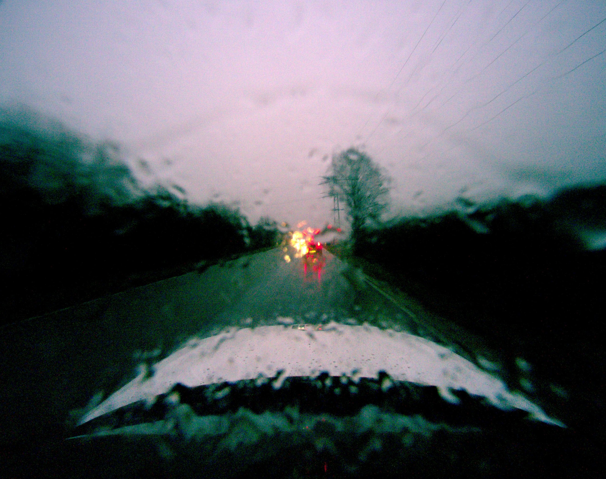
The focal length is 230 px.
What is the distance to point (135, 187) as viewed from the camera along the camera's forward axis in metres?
15.1

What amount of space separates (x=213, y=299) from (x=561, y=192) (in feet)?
26.4

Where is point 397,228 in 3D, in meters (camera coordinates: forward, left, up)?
(13.32, -5.32, 0.58)

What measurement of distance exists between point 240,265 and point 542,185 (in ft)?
42.8

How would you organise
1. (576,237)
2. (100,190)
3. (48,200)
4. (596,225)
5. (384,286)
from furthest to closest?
(100,190) > (48,200) > (384,286) > (576,237) > (596,225)

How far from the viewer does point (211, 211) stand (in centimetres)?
2335

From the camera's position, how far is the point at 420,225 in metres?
8.69

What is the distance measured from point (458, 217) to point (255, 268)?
9068 millimetres

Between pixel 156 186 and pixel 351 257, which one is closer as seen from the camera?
pixel 351 257

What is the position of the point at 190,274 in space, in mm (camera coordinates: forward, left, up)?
(10530, 5401, -1653)

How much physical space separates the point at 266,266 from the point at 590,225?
451 inches

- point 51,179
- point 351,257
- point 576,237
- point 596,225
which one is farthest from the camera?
point 351,257

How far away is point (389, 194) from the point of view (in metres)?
24.5

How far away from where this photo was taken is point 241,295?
21.1 feet

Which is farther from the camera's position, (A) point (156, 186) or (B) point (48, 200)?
(A) point (156, 186)

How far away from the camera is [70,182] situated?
9.95 m

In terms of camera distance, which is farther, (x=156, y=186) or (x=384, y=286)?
(x=156, y=186)

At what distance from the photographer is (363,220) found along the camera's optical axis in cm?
2558

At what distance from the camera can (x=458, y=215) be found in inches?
295

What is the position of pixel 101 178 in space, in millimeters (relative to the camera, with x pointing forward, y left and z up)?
(11843, 10740, 3079)

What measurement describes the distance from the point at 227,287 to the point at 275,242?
3754 cm

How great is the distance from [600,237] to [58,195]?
55.4ft

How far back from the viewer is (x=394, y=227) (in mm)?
13929
